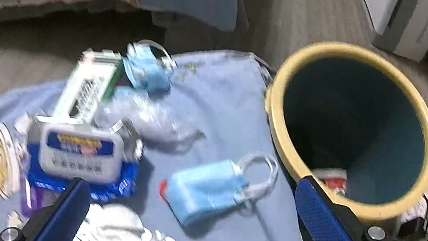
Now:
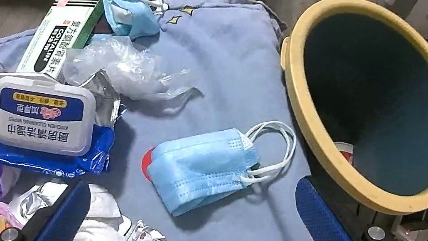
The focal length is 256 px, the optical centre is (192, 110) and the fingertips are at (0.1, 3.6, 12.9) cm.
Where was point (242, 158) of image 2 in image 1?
[234, 181]
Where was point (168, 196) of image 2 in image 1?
[180, 212]
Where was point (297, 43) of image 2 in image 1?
[278, 90]
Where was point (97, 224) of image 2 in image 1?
[124, 233]
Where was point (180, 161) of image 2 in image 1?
[188, 184]
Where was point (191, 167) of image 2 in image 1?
[196, 189]
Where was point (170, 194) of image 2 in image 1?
[181, 210]
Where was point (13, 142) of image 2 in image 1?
[57, 174]
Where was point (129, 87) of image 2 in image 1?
[148, 131]
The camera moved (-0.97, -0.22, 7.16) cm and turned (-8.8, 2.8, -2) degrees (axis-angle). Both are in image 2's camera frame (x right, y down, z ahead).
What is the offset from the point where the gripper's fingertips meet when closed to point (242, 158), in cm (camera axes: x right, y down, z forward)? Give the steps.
Same point in image 1: (234, 181)
Lens distortion: small
Corrected for the turn = (234, 181) rotated by (8.8, -2.8, 2) degrees = (218, 141)
Disparity in x = 218 - 242 = -24 px
Pixels from centre = 218 - 192 = 26 px
Depth = (focal length · move right - pixels from centre · move ahead) / disparity = (256 · (-0.97) - 26 · 7.16) / (-24) = (-248.32 - 186.16) / (-24) = -434.48 / (-24) = 18.1 cm
Right of the camera = (x - centre x) · depth / focal length = (242 - 192) · 18.1 / 256 = 3.5 cm
Down from the camera = (y - centre y) · depth / focal length = (158 - 110) · 18.1 / 256 = 3.4 cm
Offset = (right, down, depth) - fingertips = (3.5, 3.4, 18.1) - (0.1, 3.6, 12.9) = (3.4, -0.2, 5.2) cm
If I closed now, would that point be between the fingertips? no
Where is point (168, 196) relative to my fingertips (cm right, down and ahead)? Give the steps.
Same point in image 1: (180, 212)
Lens distortion: too large to triangulate
Estimated depth ≈ 17.7 cm
Right of the camera ≈ -1.7 cm
Down from the camera ≈ 6.2 cm
Offset = (right, down, depth) - fingertips = (-1.7, 6.2, 17.7) - (0.1, 3.6, 12.9) = (-1.8, 2.6, 4.8) cm
If I closed now, would that point be between the fingertips? no
